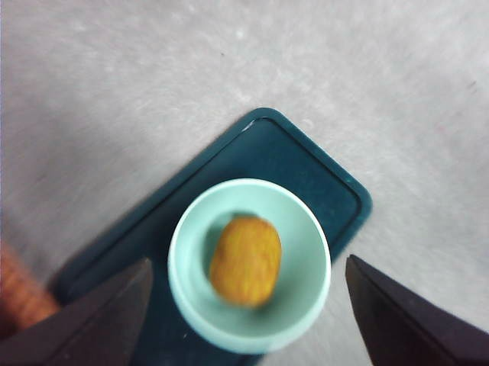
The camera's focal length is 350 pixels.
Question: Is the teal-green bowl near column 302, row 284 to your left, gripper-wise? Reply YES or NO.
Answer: NO

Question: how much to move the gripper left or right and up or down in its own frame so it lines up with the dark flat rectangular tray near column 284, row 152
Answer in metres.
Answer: It's 0.035m right and 0.026m down.

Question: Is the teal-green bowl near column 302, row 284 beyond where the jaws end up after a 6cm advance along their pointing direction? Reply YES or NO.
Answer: YES

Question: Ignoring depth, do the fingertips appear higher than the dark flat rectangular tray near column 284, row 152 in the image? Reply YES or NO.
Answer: NO.

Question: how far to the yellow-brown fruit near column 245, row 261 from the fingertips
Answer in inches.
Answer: It measures 5.8in.

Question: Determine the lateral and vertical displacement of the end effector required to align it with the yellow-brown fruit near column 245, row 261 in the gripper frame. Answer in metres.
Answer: Shift 0.005m left and 0.078m down.

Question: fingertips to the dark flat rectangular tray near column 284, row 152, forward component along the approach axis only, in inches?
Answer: About 9.8in along the axis.

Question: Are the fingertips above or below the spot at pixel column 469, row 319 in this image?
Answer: In the image, the fingertips are above the spot at pixel column 469, row 319.

